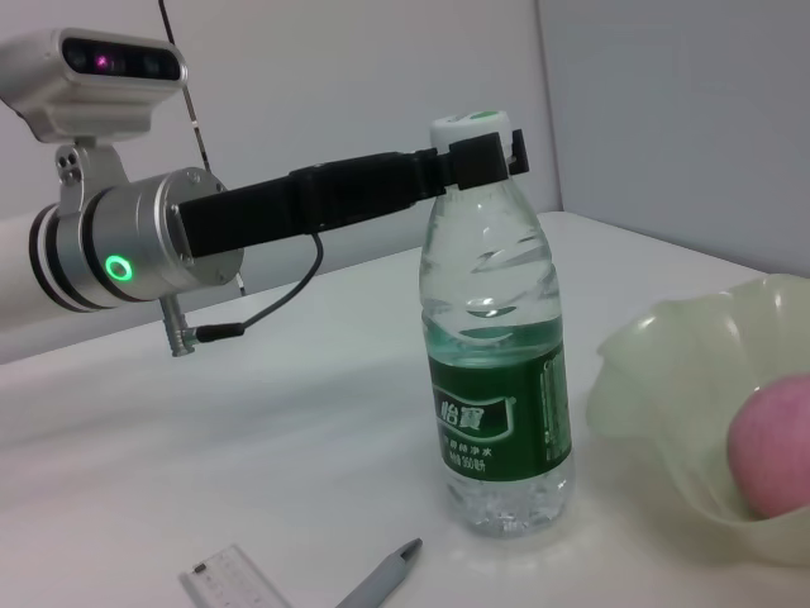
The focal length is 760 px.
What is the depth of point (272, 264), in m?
0.810
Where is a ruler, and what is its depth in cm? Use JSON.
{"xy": [225, 582], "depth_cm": 35.1}
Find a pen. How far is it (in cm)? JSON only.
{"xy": [392, 570], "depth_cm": 33.6}
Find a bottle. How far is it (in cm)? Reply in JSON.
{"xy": [487, 275], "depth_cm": 30.4}
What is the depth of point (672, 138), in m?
0.645
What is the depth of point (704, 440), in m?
0.381
